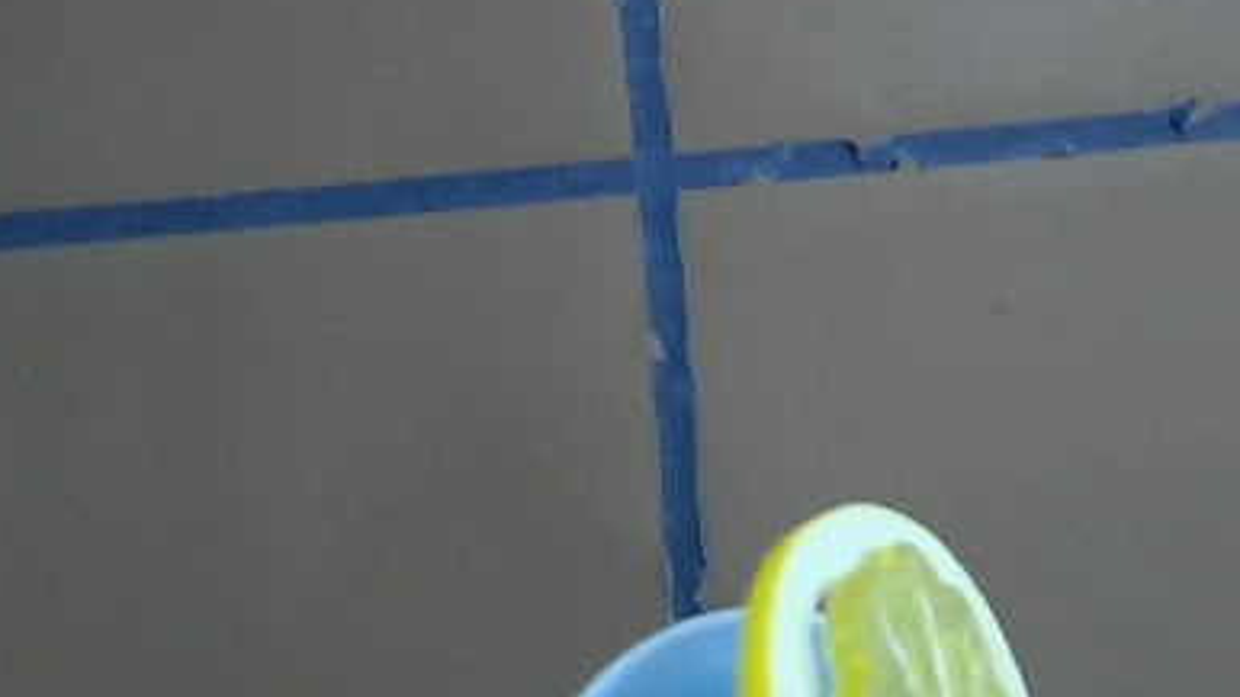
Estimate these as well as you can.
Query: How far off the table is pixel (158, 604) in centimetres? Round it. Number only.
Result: 0
